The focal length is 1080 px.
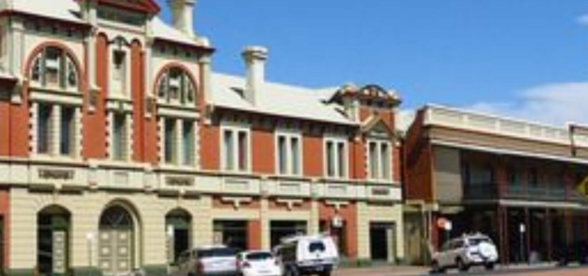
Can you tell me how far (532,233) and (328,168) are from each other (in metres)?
20.5

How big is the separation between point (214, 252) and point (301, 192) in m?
17.1

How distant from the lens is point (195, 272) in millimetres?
39187

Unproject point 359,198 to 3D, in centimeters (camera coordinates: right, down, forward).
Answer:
(358, 334, 5991)

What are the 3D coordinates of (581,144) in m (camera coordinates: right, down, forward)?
(20.47, 0.47, 78.53)

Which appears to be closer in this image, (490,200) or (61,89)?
(61,89)

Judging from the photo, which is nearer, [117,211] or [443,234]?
[117,211]

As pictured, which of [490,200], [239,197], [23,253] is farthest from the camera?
[490,200]

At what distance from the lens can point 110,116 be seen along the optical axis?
1806 inches

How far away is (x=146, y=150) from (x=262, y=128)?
8700 mm

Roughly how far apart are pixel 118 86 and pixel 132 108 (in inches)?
45.2

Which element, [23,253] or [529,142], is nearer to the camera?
[23,253]

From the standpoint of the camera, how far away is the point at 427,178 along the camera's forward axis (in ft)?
209

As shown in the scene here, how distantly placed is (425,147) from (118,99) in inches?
927

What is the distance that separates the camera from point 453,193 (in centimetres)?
6479

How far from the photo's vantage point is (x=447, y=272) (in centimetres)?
5032

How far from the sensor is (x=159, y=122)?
48.3 m

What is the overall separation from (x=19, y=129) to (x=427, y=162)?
28.5 m

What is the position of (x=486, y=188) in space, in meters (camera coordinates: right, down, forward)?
(11.43, 2.98, 65.02)

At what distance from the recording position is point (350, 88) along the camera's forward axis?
61255mm

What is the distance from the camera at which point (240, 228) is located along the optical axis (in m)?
52.5

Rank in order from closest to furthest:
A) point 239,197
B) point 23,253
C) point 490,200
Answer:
1. point 23,253
2. point 239,197
3. point 490,200

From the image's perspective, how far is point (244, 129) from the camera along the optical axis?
5333 cm
